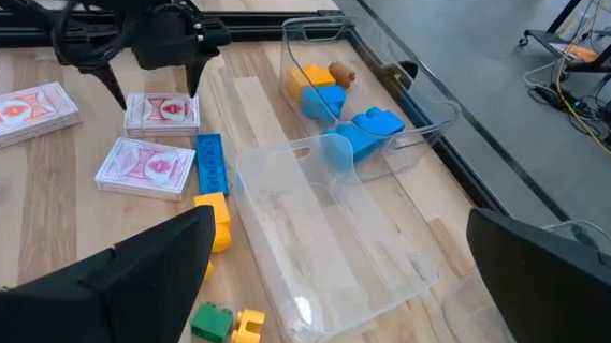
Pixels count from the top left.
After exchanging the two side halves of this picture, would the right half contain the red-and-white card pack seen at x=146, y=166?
yes
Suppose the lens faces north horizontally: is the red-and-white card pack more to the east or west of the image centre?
west
